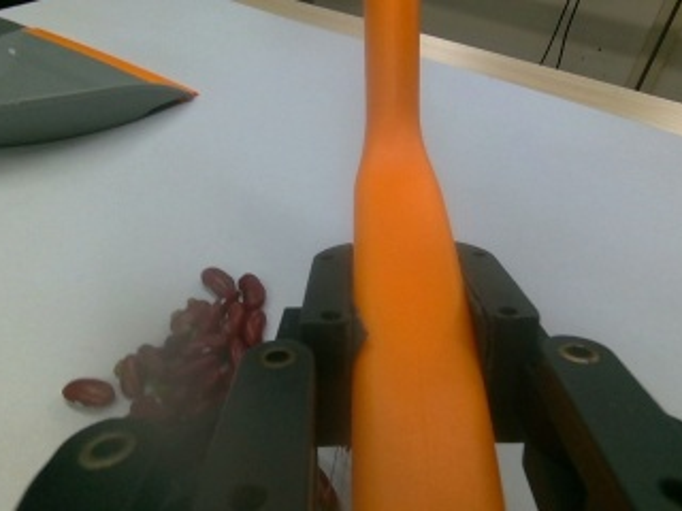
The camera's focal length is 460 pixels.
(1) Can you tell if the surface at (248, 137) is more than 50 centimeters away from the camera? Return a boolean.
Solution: False
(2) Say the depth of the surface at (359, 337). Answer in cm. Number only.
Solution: 8.0
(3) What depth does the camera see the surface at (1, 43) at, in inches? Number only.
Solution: 13.3
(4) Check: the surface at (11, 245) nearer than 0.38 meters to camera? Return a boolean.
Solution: True
